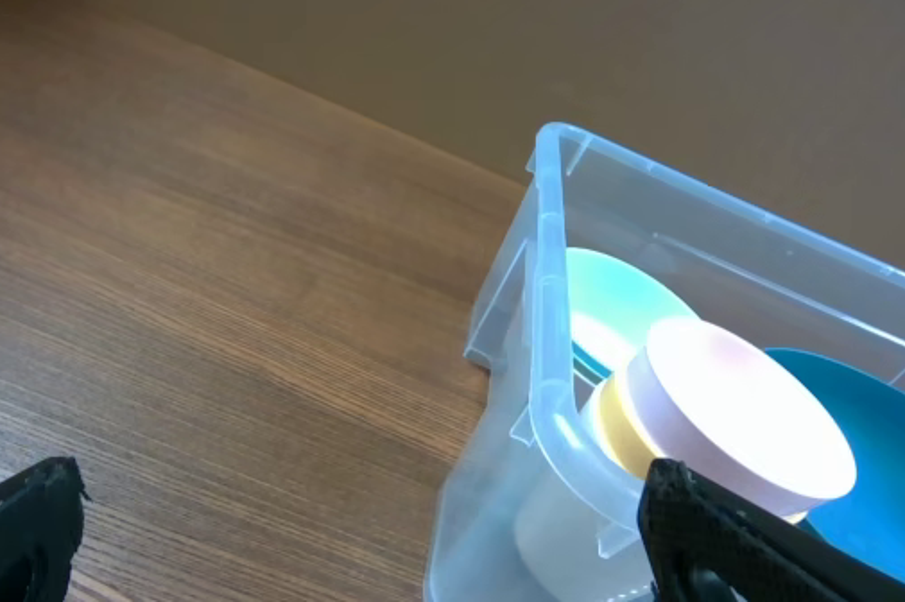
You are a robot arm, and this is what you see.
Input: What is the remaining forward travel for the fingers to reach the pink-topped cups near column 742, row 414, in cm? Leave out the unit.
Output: 8.2
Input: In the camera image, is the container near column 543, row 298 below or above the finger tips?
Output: above
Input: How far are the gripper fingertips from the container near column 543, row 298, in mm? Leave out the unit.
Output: 130
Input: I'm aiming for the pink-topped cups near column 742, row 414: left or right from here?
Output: right
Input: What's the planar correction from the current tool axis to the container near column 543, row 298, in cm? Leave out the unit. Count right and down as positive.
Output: [6.3, 2.4]
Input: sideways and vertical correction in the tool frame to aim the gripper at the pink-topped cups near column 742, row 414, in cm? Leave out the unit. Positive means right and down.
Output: [12.6, 5.2]
